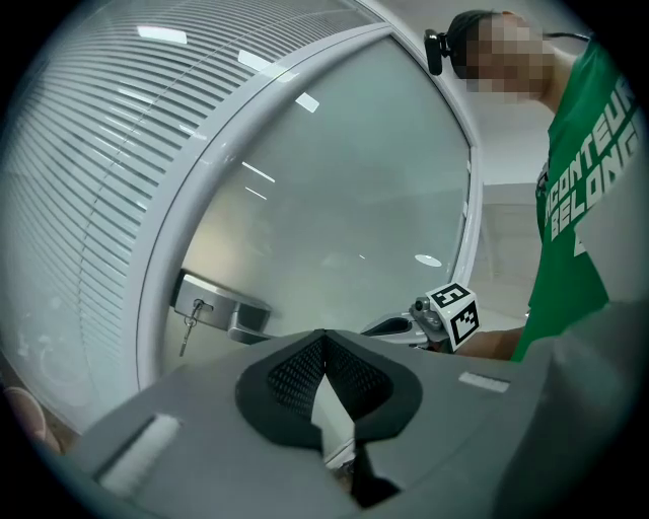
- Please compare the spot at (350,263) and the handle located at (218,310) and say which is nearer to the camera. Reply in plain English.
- Depth-wise, of the spot at (350,263) and the handle located at (218,310), the nearer is the handle located at (218,310).
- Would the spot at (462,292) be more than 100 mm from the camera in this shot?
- yep
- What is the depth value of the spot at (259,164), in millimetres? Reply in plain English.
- From the viewpoint of this photo, the spot at (259,164) is 232 mm away.
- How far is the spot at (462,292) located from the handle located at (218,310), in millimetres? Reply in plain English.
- The segment joining the spot at (462,292) and the handle located at (218,310) has a length of 424 mm.
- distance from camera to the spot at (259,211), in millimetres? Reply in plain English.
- The distance from the camera to the spot at (259,211) comes out to 246 mm.
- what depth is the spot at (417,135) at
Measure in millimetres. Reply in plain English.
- The distance from the camera to the spot at (417,135) is 403 mm.
